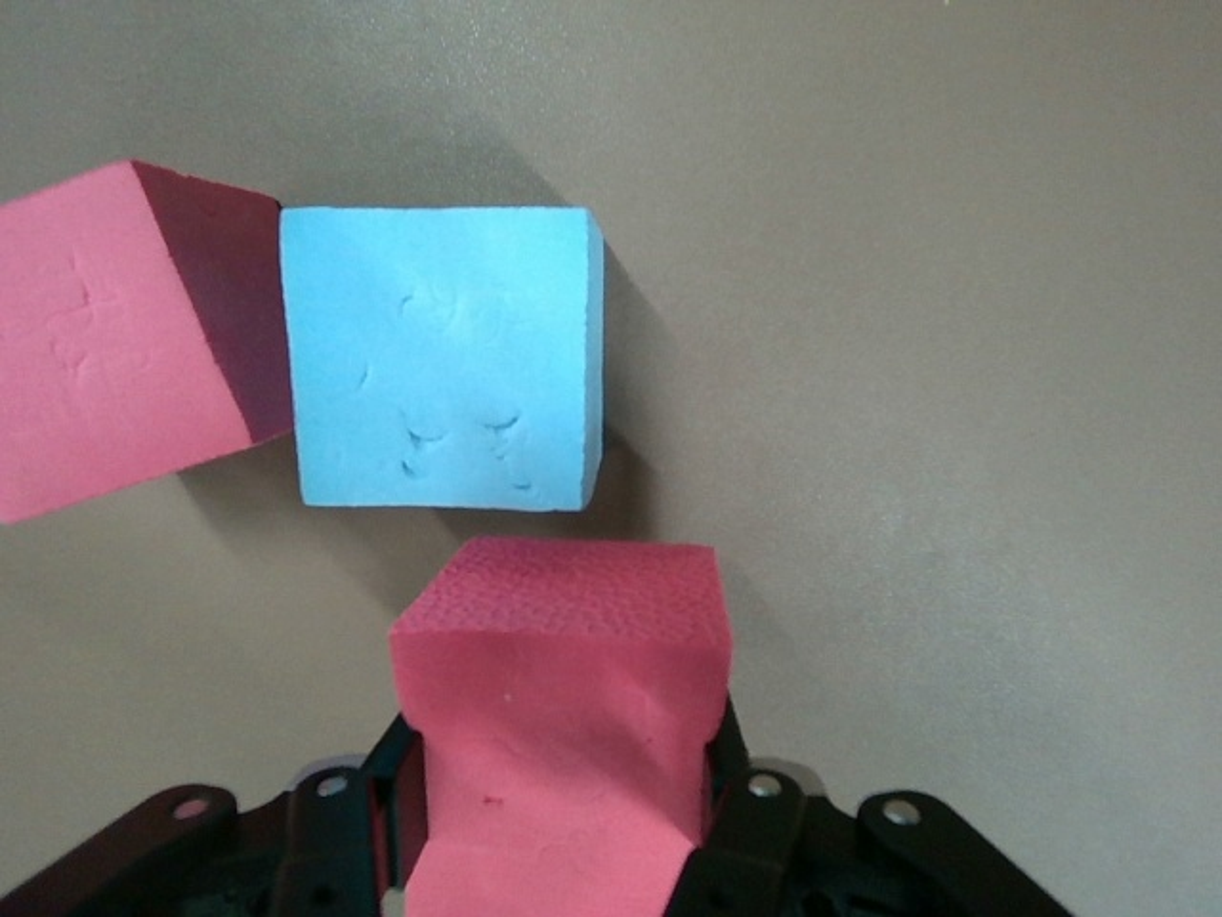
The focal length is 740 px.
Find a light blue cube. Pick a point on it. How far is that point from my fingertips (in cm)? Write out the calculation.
Where the fingertips would meet: pixel (570, 746), depth ≈ 16.4 cm
Light blue cube: pixel (447, 325), depth ≈ 14.6 cm
Ahead = object depth − fingertip depth = 14.6 − 16.4 = -1.8 cm
Right of the fingertips ≈ -2.3 cm
Down from the fingertips ≈ -9.0 cm
Distance = √(ahead² + right² + down²) = √((-1.8)² + (-2.3)² + (-9.0)²) = 9.5 cm
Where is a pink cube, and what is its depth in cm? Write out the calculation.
Pixel: (142, 304)
Edges: (126, 163), (147, 477)
Span in pixels = √((147 − 126)² + (477 − 163)²) = 315 px
True span ≈ 6.2 cm
Depth = focal length × true span / span in pixels = 740 × 6.2 / 315 = 14.6 cm
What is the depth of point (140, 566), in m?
0.222
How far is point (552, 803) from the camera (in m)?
0.132
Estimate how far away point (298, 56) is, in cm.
19.0
